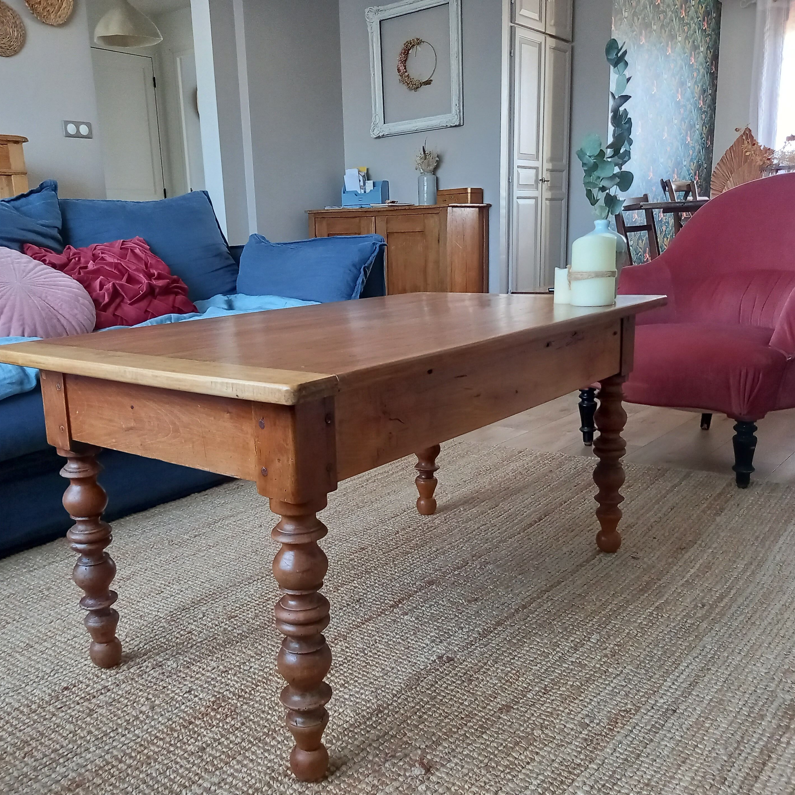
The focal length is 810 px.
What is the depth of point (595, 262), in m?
1.39
